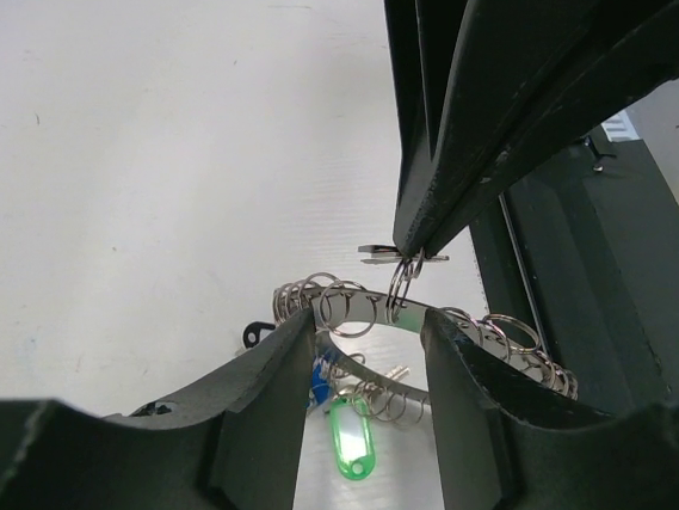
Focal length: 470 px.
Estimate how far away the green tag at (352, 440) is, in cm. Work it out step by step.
Real size ≈ 4.5 cm
Endpoints: (346, 399), (358, 479)
Size in the image = √((358 - 346)² + (479 - 399)²) = 81 px
Depth = focal length · real size / size in the image = 470 · 4.5 / 81 = 26.1 cm
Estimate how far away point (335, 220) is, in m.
0.351
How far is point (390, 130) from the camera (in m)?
0.397
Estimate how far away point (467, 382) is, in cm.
8.8
